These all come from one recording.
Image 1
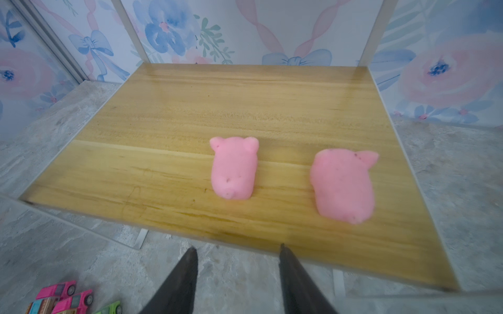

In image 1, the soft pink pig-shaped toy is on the right.
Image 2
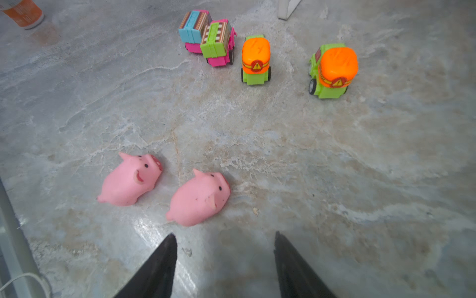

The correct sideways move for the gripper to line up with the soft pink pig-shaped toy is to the left.
